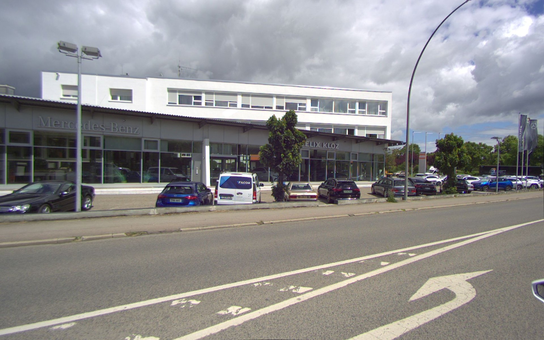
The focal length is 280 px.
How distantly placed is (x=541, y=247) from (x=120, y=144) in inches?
856

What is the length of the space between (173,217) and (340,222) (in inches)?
199

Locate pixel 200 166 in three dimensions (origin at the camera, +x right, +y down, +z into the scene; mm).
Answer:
(-5926, -450, 22382)

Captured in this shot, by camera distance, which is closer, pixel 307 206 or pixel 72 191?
pixel 72 191

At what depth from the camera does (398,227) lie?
7.88 m

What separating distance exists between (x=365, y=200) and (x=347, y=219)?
5.83 meters

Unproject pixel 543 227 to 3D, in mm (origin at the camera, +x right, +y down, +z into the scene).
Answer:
(7782, 1547, 8076)

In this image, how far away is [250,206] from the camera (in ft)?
35.6

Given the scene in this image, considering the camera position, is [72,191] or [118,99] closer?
[72,191]

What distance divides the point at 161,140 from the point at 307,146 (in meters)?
13.7

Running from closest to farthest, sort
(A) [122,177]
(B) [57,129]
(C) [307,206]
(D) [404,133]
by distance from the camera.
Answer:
(C) [307,206], (D) [404,133], (B) [57,129], (A) [122,177]

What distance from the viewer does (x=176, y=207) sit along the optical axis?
9.39 m

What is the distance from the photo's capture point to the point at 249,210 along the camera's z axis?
10014 mm

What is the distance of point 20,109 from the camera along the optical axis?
53.8ft

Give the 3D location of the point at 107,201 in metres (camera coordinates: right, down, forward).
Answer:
(-8.59, 1.44, 14.42)

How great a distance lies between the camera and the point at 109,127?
18707mm

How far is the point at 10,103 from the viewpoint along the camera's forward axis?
16196 millimetres

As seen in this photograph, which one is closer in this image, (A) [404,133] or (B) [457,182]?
(A) [404,133]

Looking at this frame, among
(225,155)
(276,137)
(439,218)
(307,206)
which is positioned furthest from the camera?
(225,155)

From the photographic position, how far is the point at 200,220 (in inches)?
316

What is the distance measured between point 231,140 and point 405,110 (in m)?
13.6

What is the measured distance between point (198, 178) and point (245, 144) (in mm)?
4960

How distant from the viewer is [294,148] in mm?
13769
